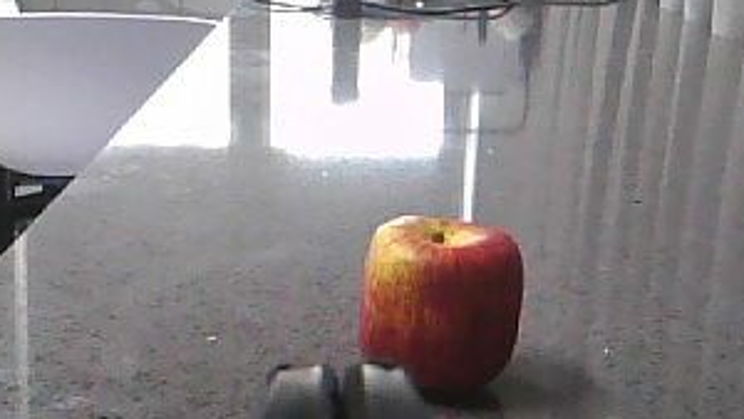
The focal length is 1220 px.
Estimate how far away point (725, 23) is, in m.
1.630
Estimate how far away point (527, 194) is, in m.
0.826
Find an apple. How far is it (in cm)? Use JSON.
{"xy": [440, 291], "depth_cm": 48.5}
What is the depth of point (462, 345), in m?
0.490
